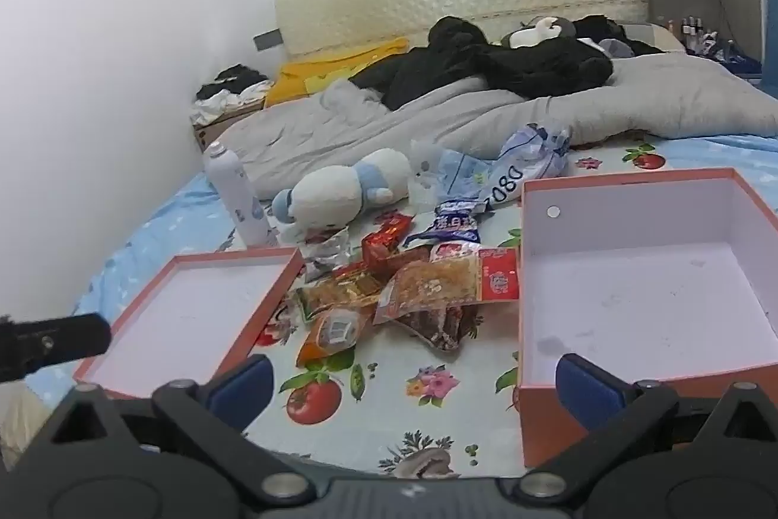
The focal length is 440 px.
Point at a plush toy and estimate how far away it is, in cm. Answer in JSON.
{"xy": [334, 195], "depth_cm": 74.5}
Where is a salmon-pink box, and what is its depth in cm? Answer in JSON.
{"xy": [673, 278], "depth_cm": 50.7}
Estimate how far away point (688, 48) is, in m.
1.638
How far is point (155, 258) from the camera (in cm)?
90.6
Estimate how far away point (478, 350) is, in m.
0.499
